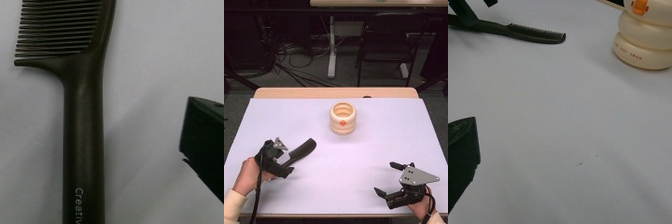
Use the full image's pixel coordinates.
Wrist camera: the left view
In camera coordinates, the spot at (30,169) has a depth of 0.121 m.
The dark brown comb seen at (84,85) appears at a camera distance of 0.118 m.
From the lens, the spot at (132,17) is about 0.139 m away.
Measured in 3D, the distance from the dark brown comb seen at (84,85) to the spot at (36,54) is 0.031 m.
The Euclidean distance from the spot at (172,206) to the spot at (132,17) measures 0.097 m.
